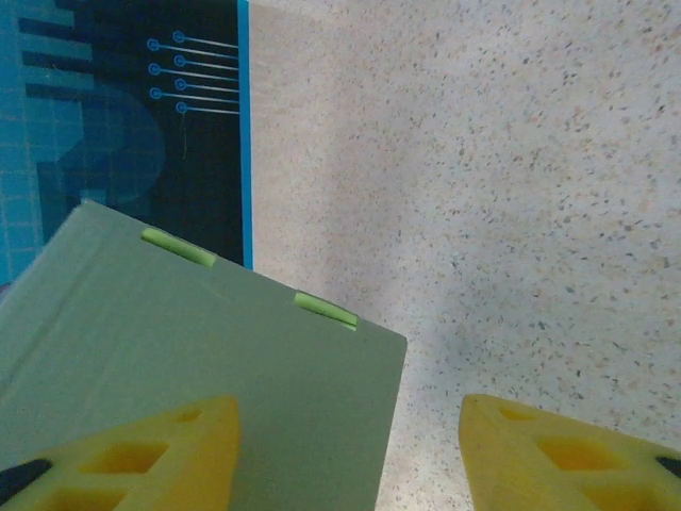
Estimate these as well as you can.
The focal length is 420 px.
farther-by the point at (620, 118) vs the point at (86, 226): 83 mm
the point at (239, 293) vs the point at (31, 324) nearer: The point at (31, 324)
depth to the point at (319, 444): 102 mm
